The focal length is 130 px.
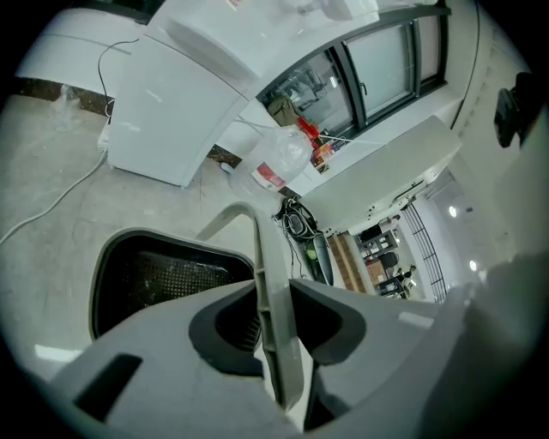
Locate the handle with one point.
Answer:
(262, 248)

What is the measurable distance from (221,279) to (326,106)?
1.56m

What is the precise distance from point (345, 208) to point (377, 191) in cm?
31.8

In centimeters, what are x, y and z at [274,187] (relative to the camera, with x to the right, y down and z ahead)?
(-0.2, -15.1, 66.3)

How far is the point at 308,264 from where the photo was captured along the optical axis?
36.52 inches

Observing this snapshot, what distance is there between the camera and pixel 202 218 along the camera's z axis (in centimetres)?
46.9

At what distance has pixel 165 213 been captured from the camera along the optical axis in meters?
0.35

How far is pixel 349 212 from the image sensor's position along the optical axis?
105.4 cm

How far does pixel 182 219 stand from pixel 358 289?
223.1cm

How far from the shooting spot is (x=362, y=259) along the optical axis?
195.7 cm

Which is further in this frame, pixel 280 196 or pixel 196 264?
pixel 280 196

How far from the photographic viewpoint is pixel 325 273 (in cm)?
101.6

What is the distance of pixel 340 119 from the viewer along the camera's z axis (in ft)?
3.71

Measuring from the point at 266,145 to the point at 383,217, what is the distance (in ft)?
7.07

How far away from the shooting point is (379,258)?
2.10 metres

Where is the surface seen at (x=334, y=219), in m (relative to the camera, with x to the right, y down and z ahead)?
(0.555, 0.034, 1.123)

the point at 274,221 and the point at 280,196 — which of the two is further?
the point at 280,196

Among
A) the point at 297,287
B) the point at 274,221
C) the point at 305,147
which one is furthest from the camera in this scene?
the point at 274,221
